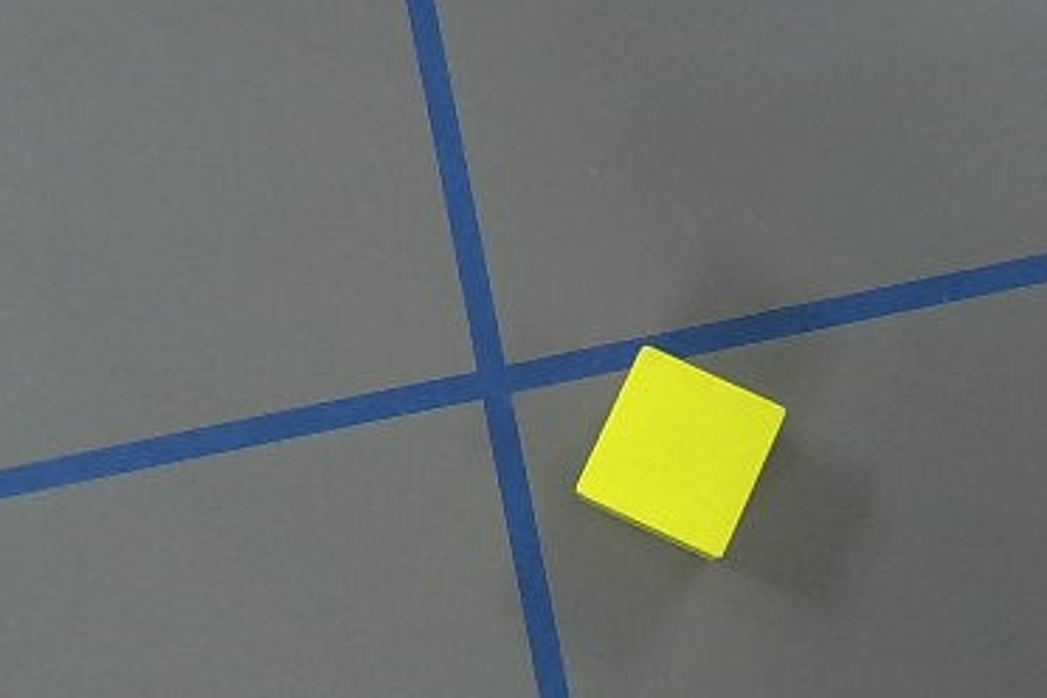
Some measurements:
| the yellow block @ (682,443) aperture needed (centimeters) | 4.8 |
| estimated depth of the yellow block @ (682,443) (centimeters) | 39.5 |
